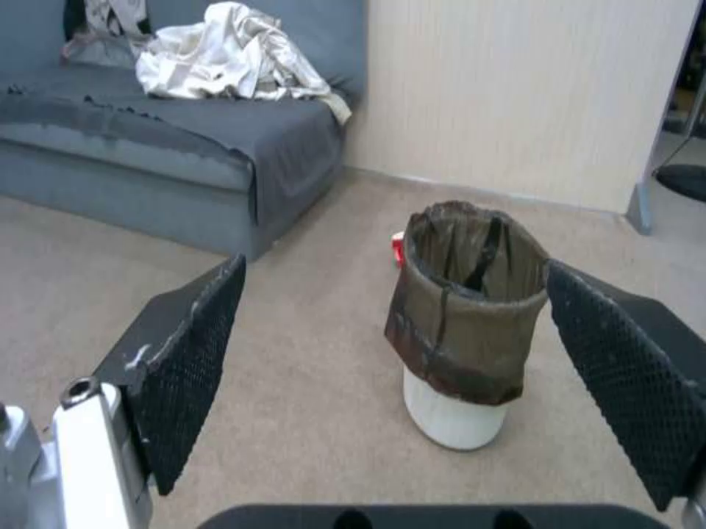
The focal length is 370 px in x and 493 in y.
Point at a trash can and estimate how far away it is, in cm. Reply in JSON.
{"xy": [469, 298], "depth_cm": 50.5}
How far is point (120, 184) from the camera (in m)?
1.087
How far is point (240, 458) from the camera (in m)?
0.595
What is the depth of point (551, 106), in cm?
138.3
